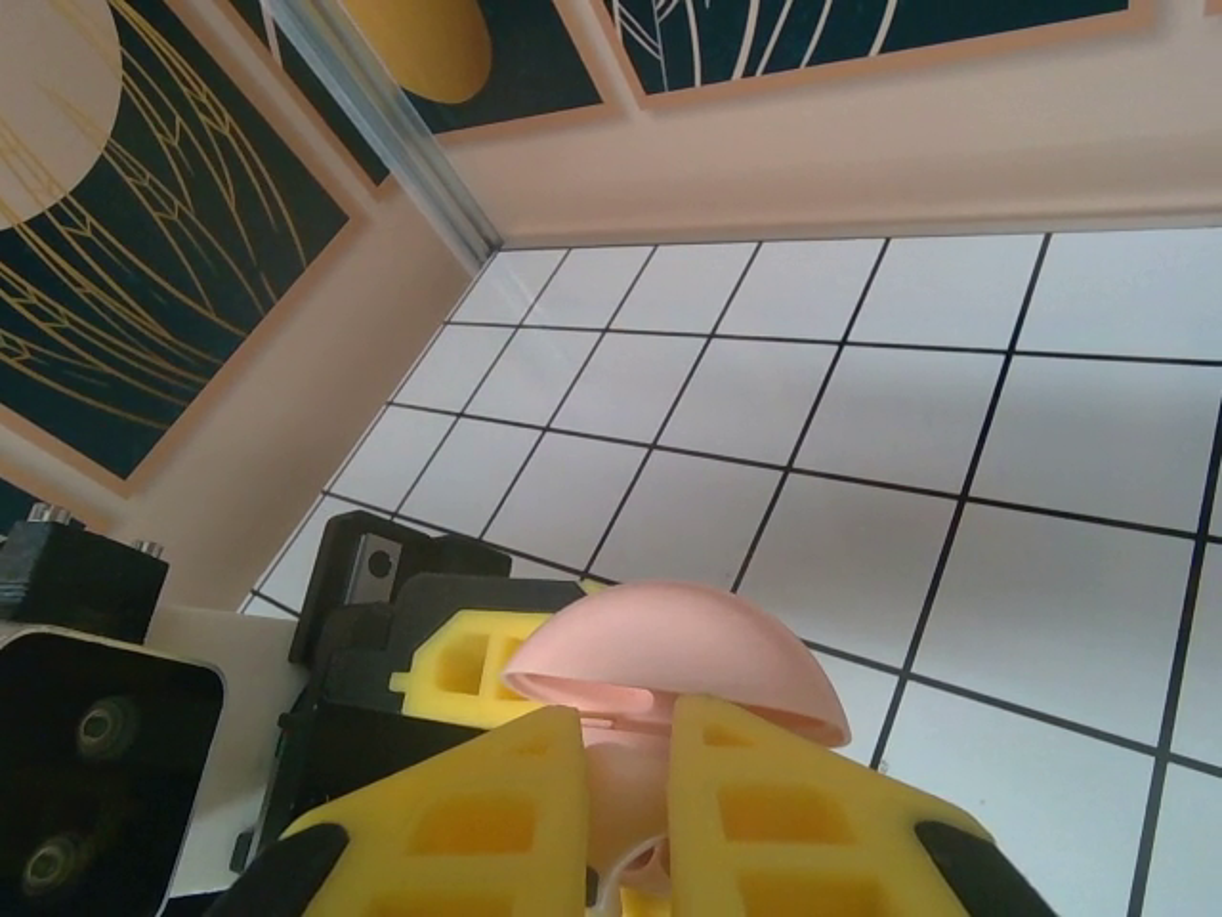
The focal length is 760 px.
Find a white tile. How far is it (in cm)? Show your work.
Pixel: (944, 291)
Edges: (873, 285), (1024, 292)
Span in pixels = √((1024 - 873)² + (292 - 285)²) = 151 px
Actual span ≈ 9.1 cm
Depth = focal length × actual span / span in pixels = 760 × 9.1 / 151 = 45.8 cm
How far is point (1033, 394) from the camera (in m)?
0.406
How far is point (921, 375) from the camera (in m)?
0.447
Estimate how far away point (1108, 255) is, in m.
0.435
